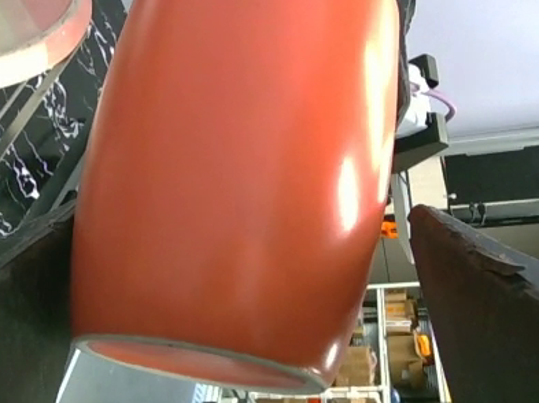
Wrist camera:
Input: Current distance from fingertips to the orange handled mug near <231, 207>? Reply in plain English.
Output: The orange handled mug near <231, 207> sits 4.9 cm from the gripper's fingertips.
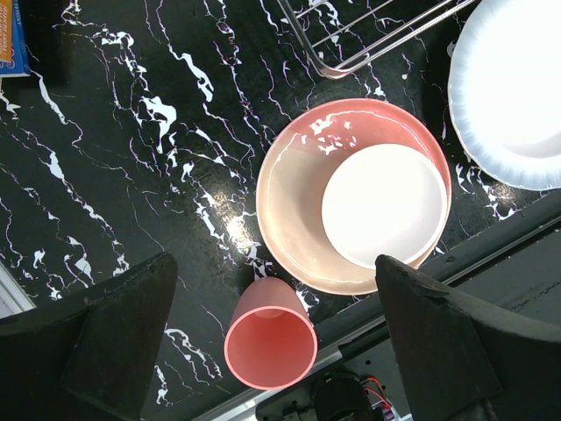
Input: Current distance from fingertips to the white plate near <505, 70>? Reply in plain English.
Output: The white plate near <505, 70> sits 33.5 cm from the gripper's fingertips.
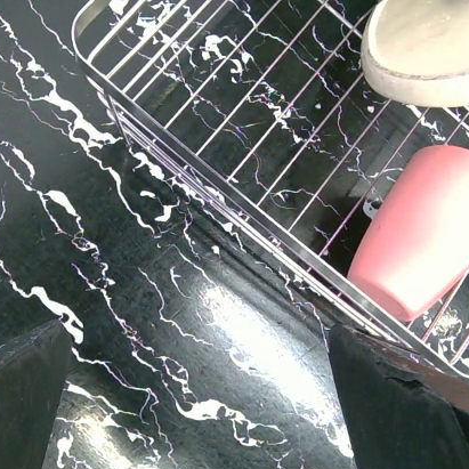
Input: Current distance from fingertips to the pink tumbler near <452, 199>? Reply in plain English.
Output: The pink tumbler near <452, 199> sits 21.6 cm from the gripper's fingertips.
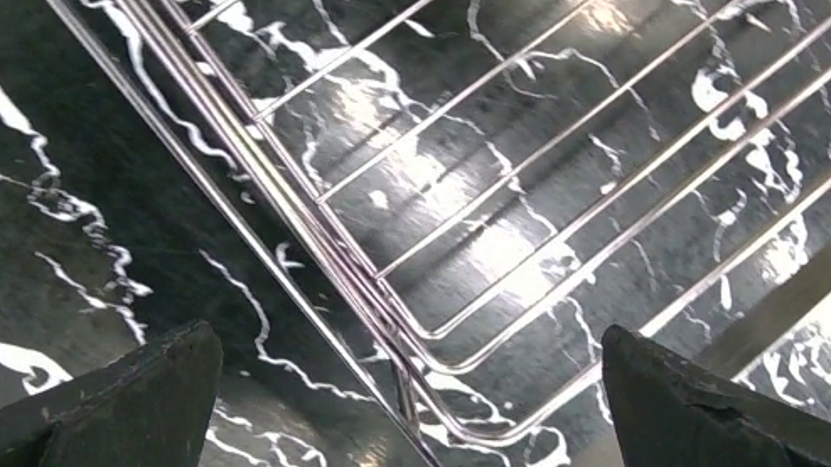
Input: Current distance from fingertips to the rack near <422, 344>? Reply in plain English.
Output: The rack near <422, 344> sits 9.5 cm from the gripper's fingertips.
